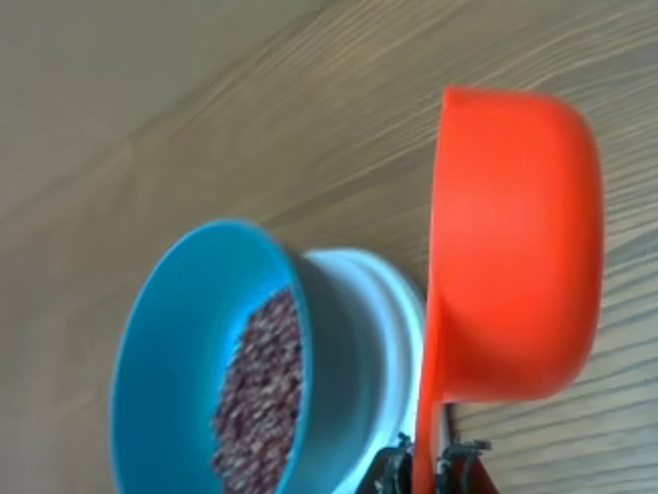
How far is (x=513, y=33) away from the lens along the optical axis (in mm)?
376

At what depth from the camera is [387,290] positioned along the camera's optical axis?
366mm

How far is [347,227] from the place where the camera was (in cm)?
44.4

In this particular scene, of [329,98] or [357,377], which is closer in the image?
[357,377]

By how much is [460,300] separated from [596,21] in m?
0.294

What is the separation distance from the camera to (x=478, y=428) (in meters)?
0.337

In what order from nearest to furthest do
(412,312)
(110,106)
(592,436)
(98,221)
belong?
1. (592,436)
2. (412,312)
3. (110,106)
4. (98,221)

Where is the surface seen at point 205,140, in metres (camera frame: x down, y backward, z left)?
(-0.093, -0.601, 0.105)

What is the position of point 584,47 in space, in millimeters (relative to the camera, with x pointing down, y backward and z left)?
(-109, -338, -138)

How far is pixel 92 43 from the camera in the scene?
1.882ft

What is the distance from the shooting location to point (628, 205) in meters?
0.301

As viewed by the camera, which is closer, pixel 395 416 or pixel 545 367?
pixel 545 367

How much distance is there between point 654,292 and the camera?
283mm

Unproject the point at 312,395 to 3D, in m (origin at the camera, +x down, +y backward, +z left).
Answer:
(0.063, -0.284, 0.006)

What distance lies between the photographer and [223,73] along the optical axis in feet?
1.984

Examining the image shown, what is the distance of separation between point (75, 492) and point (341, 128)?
408 millimetres

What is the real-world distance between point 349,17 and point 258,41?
0.104 m

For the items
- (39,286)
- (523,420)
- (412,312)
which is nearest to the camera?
(523,420)

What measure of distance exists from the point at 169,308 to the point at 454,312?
32.4 centimetres

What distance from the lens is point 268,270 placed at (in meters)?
0.398

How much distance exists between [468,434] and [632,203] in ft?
0.480

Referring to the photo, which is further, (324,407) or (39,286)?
(39,286)
